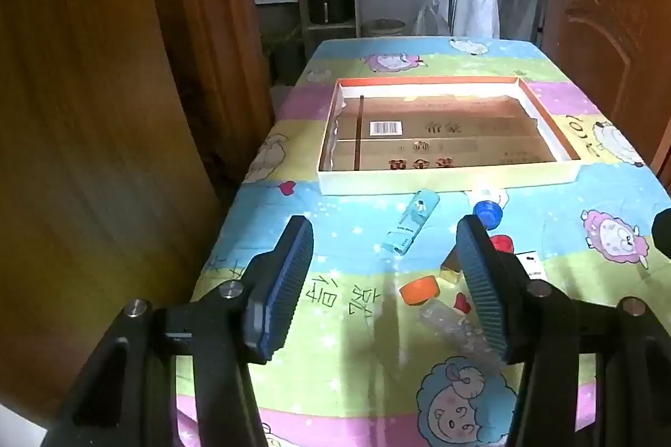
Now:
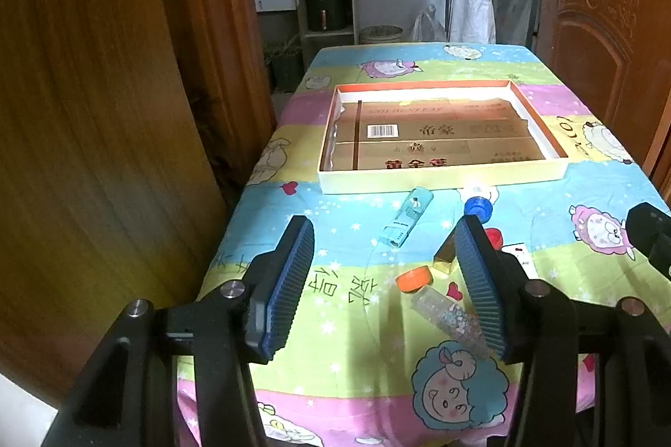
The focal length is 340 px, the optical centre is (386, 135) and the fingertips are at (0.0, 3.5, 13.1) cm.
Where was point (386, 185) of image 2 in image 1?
[390, 186]
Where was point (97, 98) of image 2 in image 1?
[75, 90]
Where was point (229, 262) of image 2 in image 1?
[223, 267]
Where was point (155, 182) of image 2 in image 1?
[141, 179]
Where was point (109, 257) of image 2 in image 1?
[88, 263]
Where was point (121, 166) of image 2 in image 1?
[102, 162]
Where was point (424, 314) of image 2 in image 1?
[431, 328]
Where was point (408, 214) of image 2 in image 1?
[413, 218]
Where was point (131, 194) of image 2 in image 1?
[113, 193]
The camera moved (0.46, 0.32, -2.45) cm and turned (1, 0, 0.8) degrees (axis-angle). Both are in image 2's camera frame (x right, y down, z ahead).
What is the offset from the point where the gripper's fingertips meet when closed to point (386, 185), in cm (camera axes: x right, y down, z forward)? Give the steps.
In image 1: (390, 186)
Lens distortion: small
Without the rotation = (390, 186) rotated by (-1, 0, -0.8) degrees = (391, 192)
Disparity in y = 192 - 185 = 7 px, too small to triangulate
Depth by eye ~ 37.4 cm
Right of the camera = (x - centre x) * depth / focal length = (386 - 386) * 37.4 / 340 = 0.0 cm
Down from the camera = (y - centre y) * depth / focal length = (185 - 135) * 37.4 / 340 = 5.5 cm
Offset = (right, down, depth) - fingertips = (0.0, 5.5, 37.4) - (0.0, 3.5, 13.1) = (0.0, 2.0, 24.3) cm
Between the fingers? no
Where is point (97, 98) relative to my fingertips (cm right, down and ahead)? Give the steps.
In image 1: (75, 90)
Lens distortion: too large to triangulate
Depth by eye ~ 16.4 cm
Right of the camera ~ -19.2 cm
Down from the camera ~ -2.4 cm
Offset = (right, down, depth) - fingertips = (-19.2, -2.4, 16.4) - (0.0, 3.5, 13.1) = (-19.2, -5.9, 3.3) cm
Between the fingers? no
